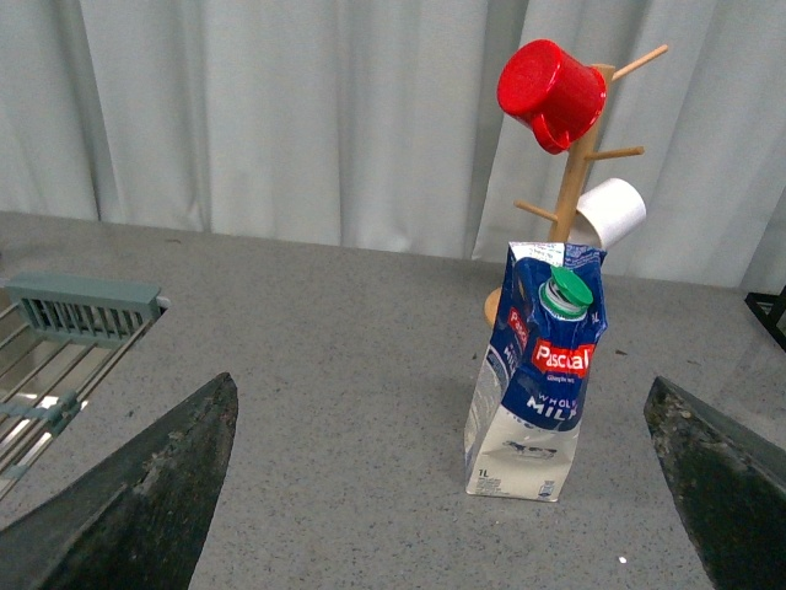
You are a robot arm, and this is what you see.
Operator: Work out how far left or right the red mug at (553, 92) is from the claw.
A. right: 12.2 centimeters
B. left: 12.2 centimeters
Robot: A
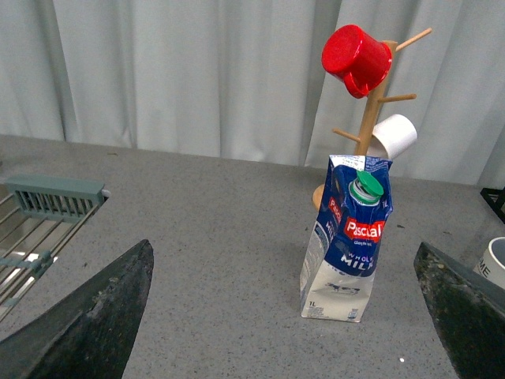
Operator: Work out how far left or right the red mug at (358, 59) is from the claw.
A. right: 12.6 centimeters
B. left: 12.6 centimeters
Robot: A
